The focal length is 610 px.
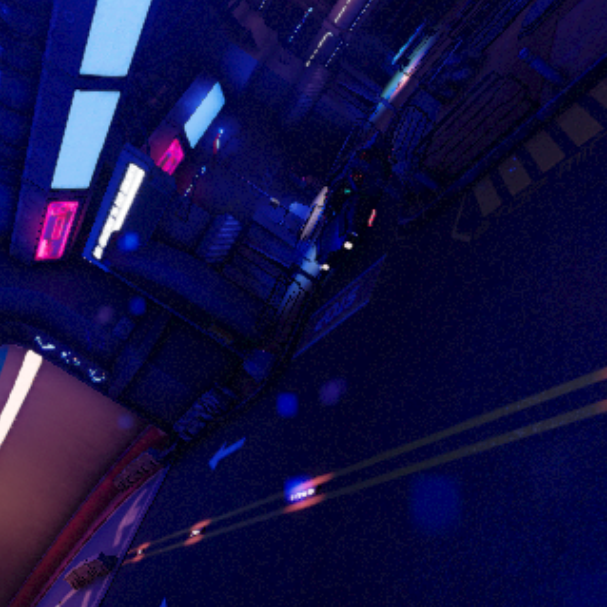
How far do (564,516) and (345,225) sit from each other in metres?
13.5

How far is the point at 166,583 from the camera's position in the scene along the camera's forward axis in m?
16.8

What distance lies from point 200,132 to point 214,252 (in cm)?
996

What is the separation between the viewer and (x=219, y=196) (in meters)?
31.4

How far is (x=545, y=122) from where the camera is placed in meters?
13.8

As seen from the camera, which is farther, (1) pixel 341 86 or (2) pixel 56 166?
(1) pixel 341 86

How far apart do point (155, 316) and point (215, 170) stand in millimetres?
10585

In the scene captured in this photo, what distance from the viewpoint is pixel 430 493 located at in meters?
8.96

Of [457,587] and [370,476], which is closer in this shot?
[457,587]

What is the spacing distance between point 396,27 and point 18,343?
25.3 meters

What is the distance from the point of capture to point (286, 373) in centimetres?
1914

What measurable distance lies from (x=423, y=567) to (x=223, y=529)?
854cm

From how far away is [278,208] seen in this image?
33127 millimetres

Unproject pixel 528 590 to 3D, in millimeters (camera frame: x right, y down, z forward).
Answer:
(2249, 2980, 6539)

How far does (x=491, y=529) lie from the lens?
752 centimetres

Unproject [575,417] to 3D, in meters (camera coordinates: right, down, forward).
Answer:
(3.06, 1.36, 7.60)

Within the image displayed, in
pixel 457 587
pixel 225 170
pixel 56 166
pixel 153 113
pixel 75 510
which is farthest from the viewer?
pixel 75 510

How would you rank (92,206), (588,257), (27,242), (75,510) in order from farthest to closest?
(75,510) → (92,206) → (27,242) → (588,257)

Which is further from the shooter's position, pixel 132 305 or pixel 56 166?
pixel 132 305

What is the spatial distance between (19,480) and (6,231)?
2142cm

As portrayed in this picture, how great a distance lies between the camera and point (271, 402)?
1869 centimetres

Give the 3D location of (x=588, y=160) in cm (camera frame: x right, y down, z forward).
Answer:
(455, -229, 1120)

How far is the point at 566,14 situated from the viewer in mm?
16197
